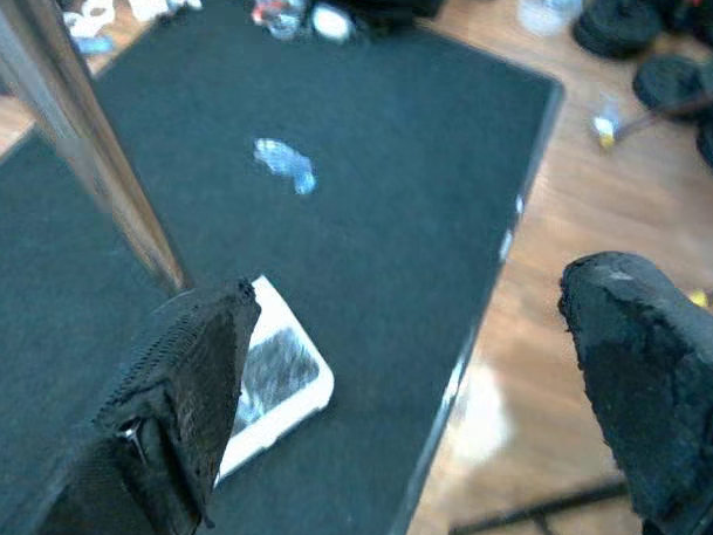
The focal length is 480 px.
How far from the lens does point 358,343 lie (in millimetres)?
765

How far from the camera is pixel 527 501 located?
698 millimetres

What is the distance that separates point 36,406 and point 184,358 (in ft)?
2.525

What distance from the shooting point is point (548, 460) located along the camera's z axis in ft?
2.392

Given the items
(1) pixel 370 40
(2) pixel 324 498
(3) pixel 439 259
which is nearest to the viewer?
(2) pixel 324 498

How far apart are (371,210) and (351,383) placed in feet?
1.059

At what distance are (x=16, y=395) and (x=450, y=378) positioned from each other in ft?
2.104

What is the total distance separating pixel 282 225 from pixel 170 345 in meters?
0.789

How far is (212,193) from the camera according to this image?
86.5cm

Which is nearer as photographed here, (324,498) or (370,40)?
(324,498)

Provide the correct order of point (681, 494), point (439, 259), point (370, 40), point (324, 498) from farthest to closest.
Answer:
1. point (370, 40)
2. point (439, 259)
3. point (324, 498)
4. point (681, 494)

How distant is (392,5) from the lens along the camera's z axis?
1028 mm

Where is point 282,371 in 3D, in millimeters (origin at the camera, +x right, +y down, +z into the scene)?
(-105, 147, 674)

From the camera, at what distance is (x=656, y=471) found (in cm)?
7.2

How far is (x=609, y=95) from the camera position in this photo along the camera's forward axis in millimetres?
1106

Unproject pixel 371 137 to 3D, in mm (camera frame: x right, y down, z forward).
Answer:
(30, -264, 962)

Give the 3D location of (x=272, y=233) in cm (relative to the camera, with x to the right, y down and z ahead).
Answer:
(-14.9, -6.0, 83.7)

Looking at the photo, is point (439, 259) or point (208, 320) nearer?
point (208, 320)

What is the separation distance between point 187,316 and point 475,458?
727mm

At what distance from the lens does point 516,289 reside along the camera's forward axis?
852mm

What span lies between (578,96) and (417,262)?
614 millimetres

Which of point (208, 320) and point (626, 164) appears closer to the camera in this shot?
point (208, 320)

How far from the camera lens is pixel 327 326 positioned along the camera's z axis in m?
0.773
